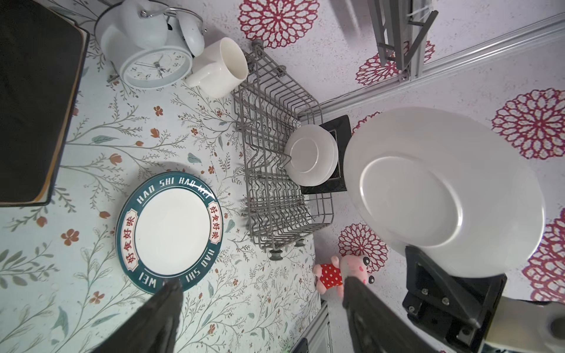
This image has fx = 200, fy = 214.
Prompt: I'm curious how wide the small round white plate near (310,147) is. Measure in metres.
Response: 0.147

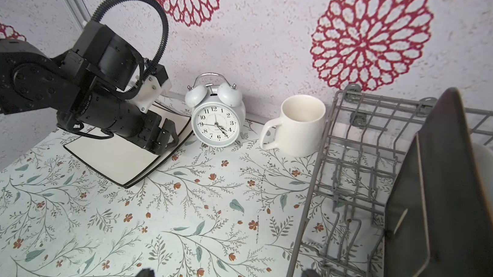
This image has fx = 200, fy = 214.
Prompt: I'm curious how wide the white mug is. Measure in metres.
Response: 0.096

